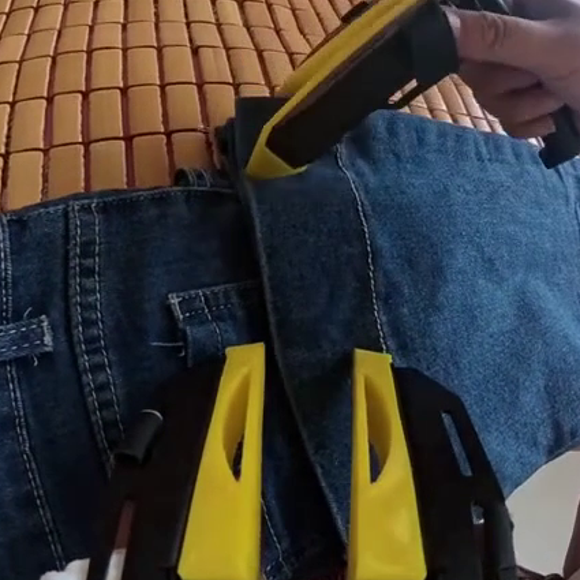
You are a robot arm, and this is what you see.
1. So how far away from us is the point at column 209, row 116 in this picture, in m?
0.267 metres
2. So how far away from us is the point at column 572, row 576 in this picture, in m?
0.252 metres
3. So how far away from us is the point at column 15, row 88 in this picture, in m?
0.230 metres
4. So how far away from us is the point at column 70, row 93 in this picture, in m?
0.242 metres
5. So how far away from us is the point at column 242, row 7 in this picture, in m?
0.332 metres
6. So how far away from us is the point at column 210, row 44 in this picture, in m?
0.293 metres
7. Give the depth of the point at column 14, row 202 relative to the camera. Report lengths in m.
0.207 metres
